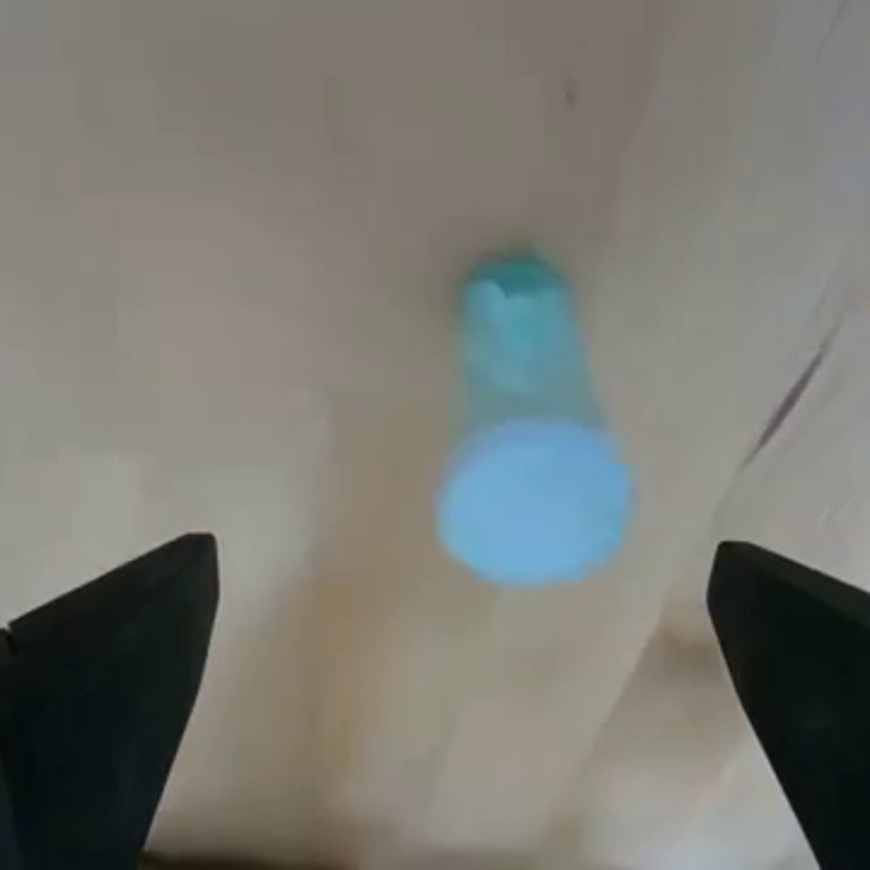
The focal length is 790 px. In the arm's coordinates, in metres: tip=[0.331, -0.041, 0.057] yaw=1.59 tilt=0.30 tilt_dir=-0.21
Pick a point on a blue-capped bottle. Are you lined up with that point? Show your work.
Blue-capped bottle: pixel (530, 453)
Spot straight below the gripper: (468, 566)
Error right in the image: about 0.006 m
Error up in the image: about 0.020 m
Image right, in the arm's axes = (cos(yaw), sin(yaw)) = (cos(1.59), sin(1.59)) = (-0.019, 1.000)
Image up, in the arm's axes = (-sin(yaw), cos(yaw)) = (-1.000, -0.019)
Move = error right * image right + error up * image up = 0.006 * (-0.019, 1.000) + 0.020 * (-1.000, -0.019) = (-0.020, 0.006) m
Target = tip + move = (0.331, -0.041) + (-0.020, 0.006) = (0.311, -0.035) m
Distance to move = sqrt((-0.020)^2 + 0.006^2) = 0.021 m
Lined up (within 0.02 m)? 0.021 >= 0.02, so no
